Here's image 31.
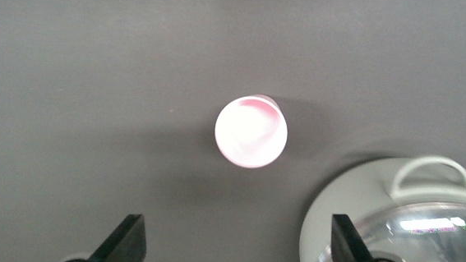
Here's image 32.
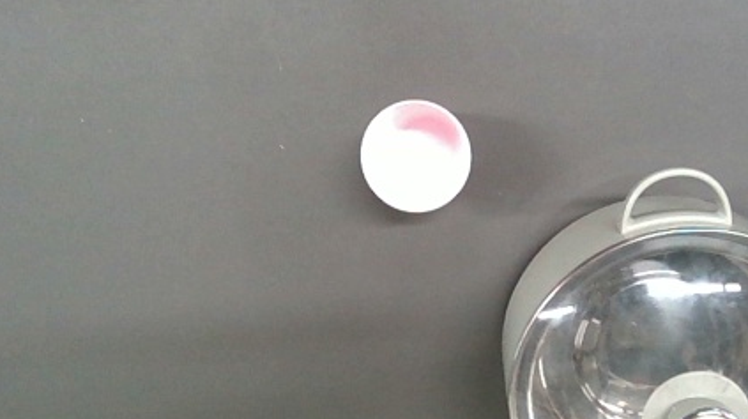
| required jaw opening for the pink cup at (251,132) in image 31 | 8.0 cm |
